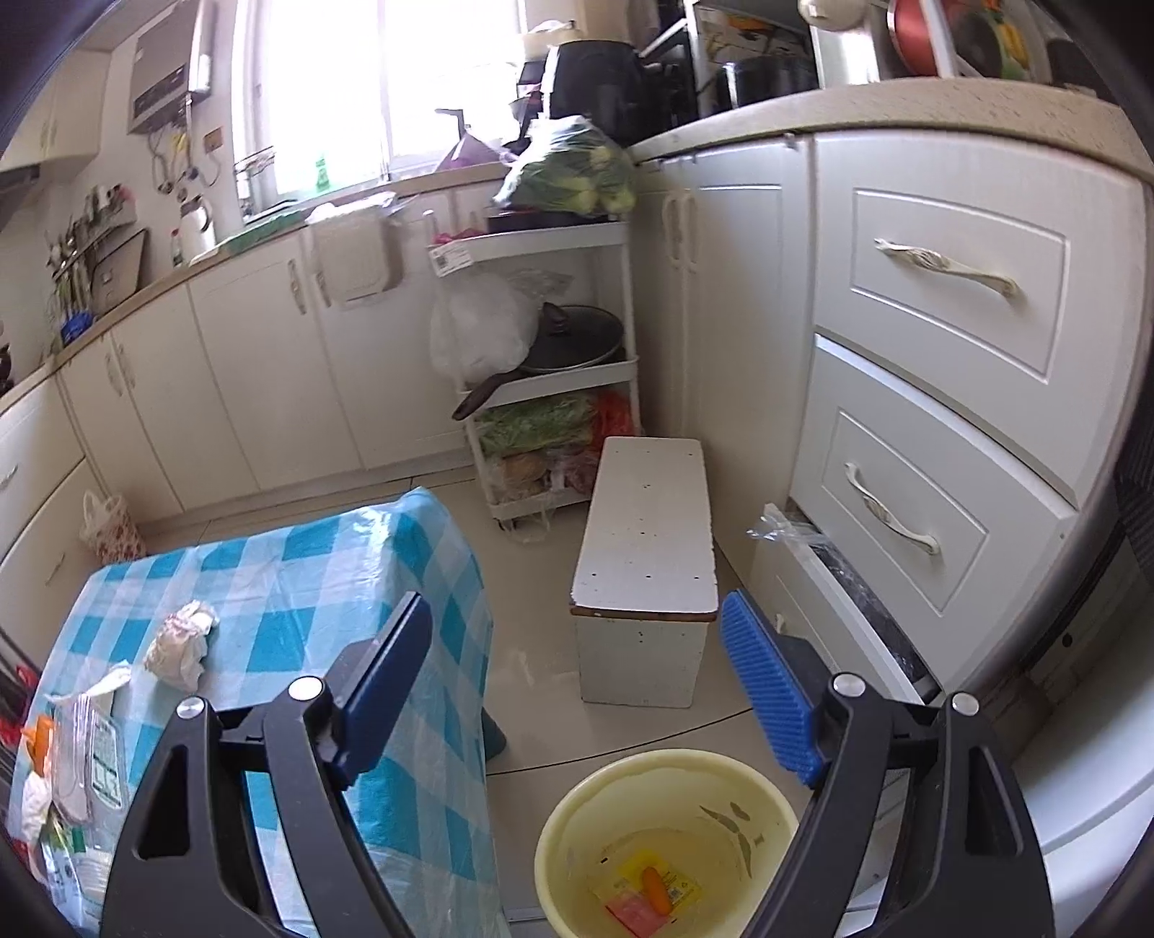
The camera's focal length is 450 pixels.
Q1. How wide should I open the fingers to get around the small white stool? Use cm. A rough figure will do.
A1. approximately 17 cm

